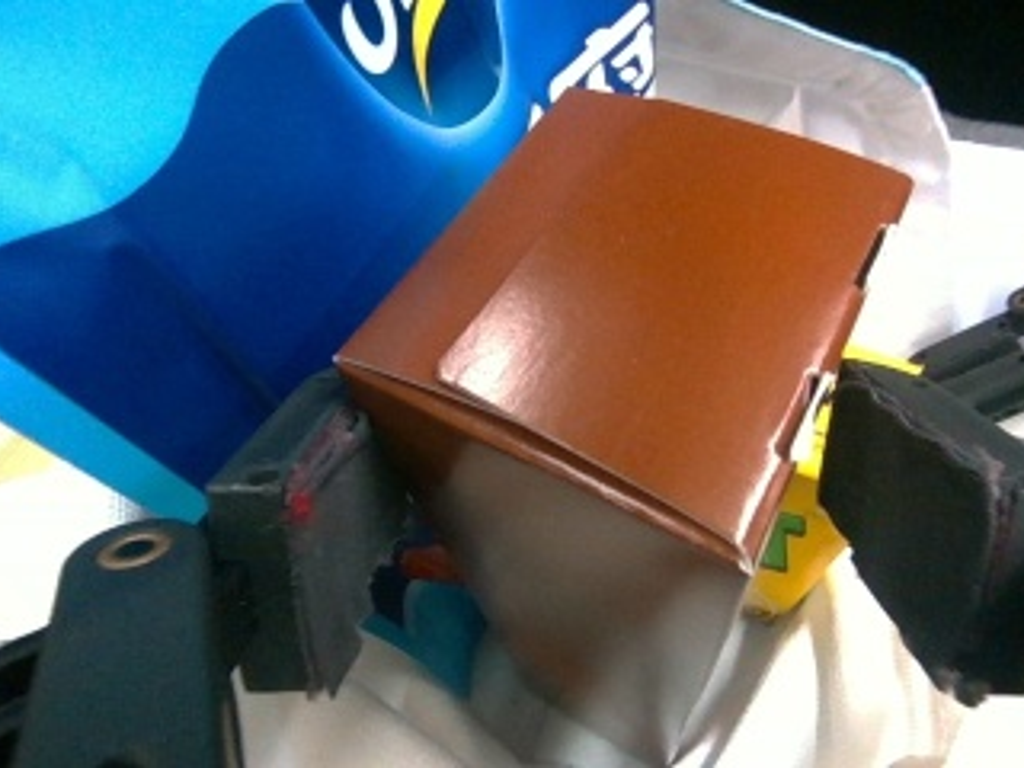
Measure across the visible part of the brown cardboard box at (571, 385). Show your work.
Real size ~ 4.8 cm
Endpoints: (378, 308), (788, 473)
Size in pixels = sqrt((788 - 378)**2 + (473 - 308)**2) = 442 px
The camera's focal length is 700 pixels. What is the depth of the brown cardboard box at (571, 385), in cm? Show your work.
Distance from the camera = focal length * real size / size in pixels = 700 * 4.8 / 442 = 7.6 cm
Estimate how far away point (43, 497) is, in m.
0.278
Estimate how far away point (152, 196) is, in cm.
7.1
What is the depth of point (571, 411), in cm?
7.2
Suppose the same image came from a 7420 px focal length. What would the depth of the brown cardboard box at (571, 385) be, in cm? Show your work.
Distance from the camera = focal length * real size / size in pixels = 7420 * 4.8 / 442 = 80.6 cm
